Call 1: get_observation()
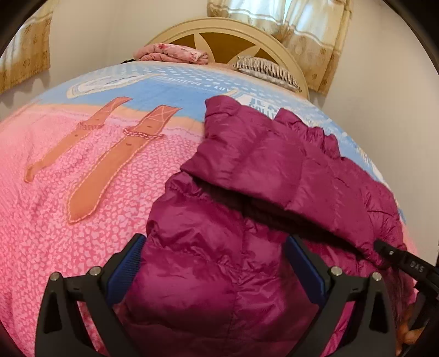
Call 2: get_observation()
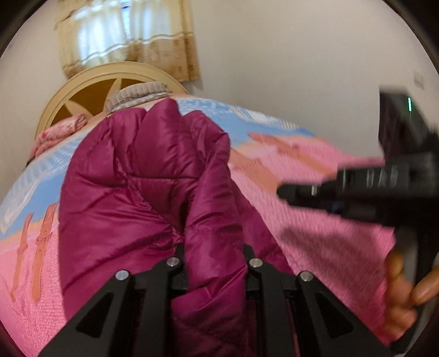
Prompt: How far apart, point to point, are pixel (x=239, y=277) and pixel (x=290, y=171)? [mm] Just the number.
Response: 228

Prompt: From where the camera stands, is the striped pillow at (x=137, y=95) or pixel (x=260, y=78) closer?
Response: striped pillow at (x=137, y=95)

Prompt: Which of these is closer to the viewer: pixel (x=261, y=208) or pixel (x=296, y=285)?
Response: pixel (x=296, y=285)

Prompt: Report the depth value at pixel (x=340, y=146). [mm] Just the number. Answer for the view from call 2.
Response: 1000

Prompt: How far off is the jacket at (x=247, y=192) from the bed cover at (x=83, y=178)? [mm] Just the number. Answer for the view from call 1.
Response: 158

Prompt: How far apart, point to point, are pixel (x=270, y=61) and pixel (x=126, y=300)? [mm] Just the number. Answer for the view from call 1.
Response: 1651

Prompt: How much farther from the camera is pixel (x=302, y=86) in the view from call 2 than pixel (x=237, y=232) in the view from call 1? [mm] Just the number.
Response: 925

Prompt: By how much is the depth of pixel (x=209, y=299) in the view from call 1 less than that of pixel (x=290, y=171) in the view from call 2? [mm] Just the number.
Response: 173

